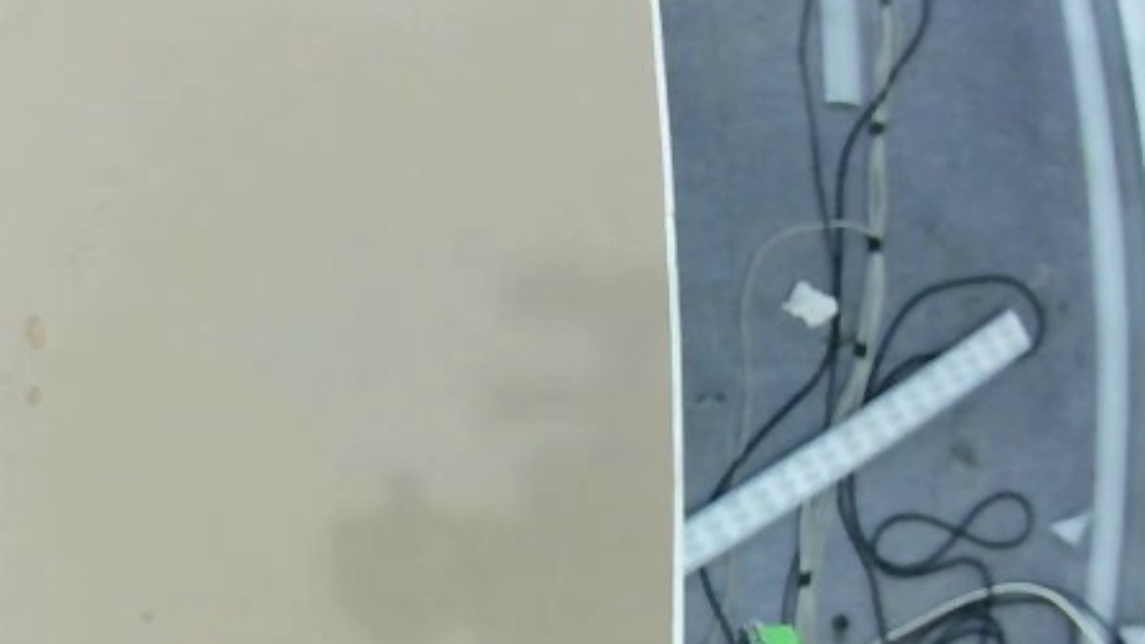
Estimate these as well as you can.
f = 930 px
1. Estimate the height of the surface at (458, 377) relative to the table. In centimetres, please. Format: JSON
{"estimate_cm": 0.0}
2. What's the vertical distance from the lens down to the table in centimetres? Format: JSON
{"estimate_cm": 30.6}
